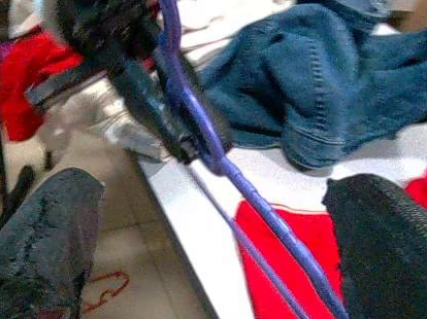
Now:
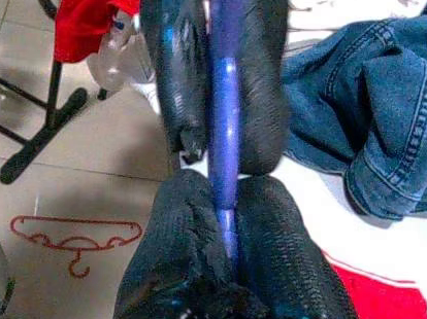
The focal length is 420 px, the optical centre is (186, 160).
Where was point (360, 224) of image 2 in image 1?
[308, 178]
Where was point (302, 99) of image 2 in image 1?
[226, 97]
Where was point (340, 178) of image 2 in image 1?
[278, 149]
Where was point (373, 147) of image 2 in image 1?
[292, 114]
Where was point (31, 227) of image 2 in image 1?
hidden
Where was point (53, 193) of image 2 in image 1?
hidden
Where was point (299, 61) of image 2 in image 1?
[212, 69]
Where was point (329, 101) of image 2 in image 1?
[247, 91]
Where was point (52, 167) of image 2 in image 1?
hidden
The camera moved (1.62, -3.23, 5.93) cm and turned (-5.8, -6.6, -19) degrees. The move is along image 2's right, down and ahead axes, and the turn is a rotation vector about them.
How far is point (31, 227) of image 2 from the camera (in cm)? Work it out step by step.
In image 1: hidden, so can't triangulate
Estimated depth ≈ 95.1 cm
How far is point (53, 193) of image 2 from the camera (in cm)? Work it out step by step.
In image 1: hidden, so can't triangulate
Estimated depth ≈ 102.4 cm
